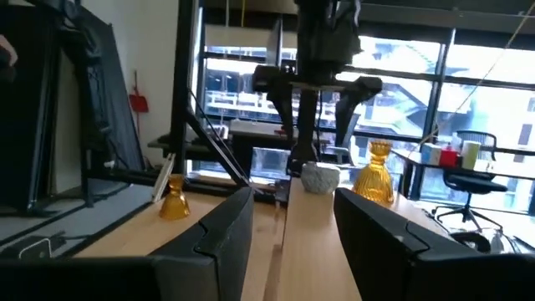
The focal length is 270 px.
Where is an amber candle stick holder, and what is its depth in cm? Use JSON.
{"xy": [173, 211], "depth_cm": 61.4}
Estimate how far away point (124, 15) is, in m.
3.266
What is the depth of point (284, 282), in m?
0.207
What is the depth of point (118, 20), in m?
3.183
